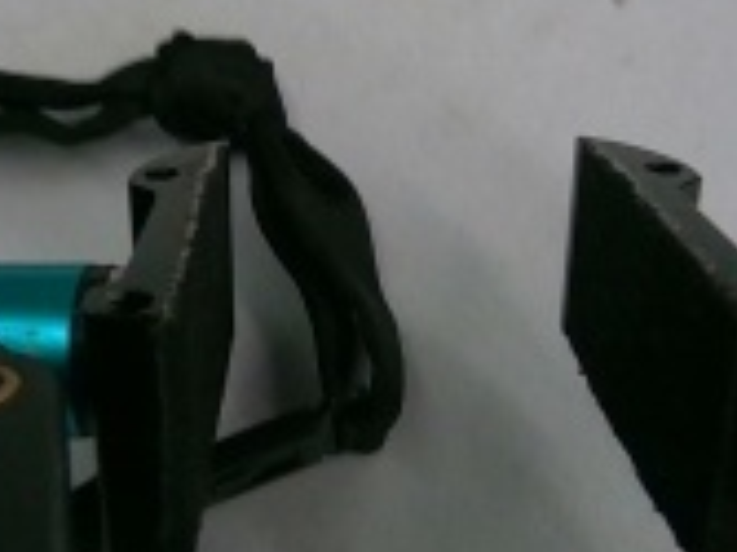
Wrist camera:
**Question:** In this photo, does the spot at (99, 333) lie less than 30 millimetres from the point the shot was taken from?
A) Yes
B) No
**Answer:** B)

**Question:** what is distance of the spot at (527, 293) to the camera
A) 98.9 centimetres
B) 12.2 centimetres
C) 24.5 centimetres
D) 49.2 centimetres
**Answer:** B)

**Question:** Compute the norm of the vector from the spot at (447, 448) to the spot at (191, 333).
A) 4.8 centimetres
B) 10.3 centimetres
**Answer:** A)

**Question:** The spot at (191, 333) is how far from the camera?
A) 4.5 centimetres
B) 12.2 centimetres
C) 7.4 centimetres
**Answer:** C)

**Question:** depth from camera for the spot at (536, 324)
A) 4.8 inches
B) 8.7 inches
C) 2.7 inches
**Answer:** A)

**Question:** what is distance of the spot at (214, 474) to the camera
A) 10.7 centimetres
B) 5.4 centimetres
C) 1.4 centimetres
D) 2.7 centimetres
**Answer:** A)

